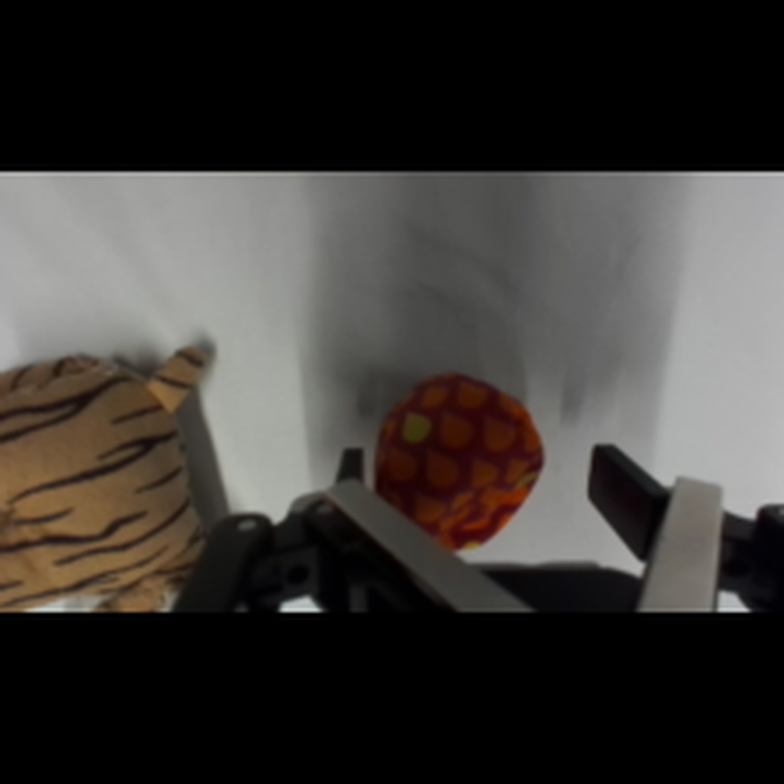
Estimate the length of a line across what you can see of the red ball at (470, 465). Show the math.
Physical size ≈ 5.0 cm
Edges: (397, 408), (518, 503)
Apparent size = √((518 − 397)² + (503 − 408)²) = 154 px
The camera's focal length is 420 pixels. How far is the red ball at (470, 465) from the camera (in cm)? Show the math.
Depth = focal length × physical size / apparent size = 420 × 5.0 / 154 = 13.6 cm
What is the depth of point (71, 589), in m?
0.13
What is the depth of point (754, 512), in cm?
19.1
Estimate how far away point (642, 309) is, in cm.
16.6
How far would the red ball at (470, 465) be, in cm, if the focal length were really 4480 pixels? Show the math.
Depth = focal length × physical size / apparent size = 4480 × 5.0 / 154 = 145.5 cm
